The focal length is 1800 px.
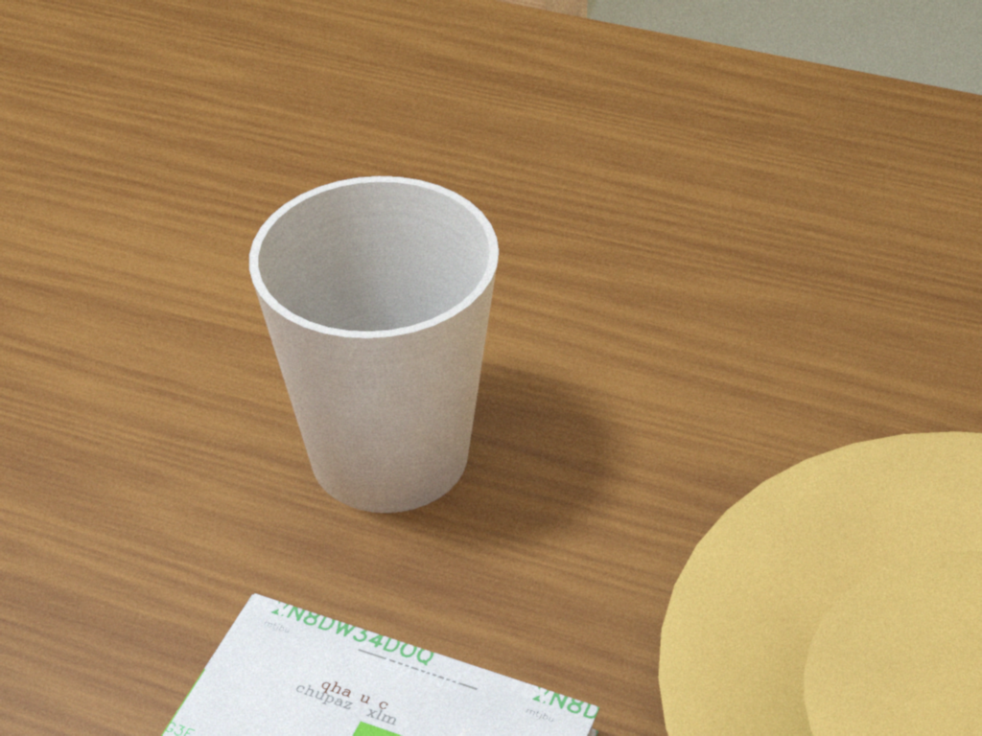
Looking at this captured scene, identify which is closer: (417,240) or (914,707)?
(914,707)

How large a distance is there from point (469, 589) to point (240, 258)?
215 millimetres

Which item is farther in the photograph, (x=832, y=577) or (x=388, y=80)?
(x=388, y=80)

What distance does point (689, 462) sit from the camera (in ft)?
2.308

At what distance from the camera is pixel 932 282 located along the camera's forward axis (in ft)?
2.552

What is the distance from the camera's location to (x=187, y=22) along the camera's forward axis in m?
0.933

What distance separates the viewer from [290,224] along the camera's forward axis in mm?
659

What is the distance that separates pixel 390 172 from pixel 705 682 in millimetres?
324

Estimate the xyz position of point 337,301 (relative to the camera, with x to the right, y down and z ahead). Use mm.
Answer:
(-59, -26, 692)

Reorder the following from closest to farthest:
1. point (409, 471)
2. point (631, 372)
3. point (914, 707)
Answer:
point (914, 707), point (409, 471), point (631, 372)

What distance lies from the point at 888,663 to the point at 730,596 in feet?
0.194

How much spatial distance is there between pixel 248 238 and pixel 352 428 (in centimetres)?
18.7

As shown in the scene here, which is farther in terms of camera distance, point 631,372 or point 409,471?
point 631,372

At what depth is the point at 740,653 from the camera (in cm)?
62.3

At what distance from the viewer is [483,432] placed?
717 millimetres

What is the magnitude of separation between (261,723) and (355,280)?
0.585 feet

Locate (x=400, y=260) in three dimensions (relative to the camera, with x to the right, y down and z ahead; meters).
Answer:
(-0.035, -0.041, 0.687)

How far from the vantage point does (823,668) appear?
62.6cm

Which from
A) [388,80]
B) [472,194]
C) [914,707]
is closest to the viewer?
[914,707]

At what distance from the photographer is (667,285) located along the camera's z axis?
0.779 meters

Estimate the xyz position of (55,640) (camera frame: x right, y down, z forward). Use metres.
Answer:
(-0.156, 0.098, 0.645)

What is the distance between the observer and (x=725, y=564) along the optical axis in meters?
0.648

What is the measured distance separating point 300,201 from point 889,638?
0.862 feet
